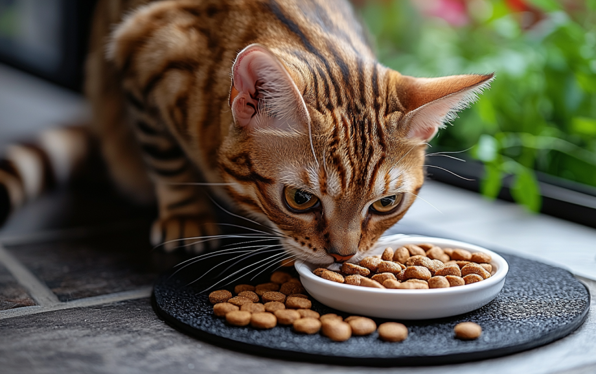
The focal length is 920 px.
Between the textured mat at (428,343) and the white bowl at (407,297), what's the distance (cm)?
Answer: Close to 3.2 cm.
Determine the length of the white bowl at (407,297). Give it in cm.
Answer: Probably 12.8 cm.
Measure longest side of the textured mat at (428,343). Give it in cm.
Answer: I'd put the textured mat at (428,343) at 28.0 cm.
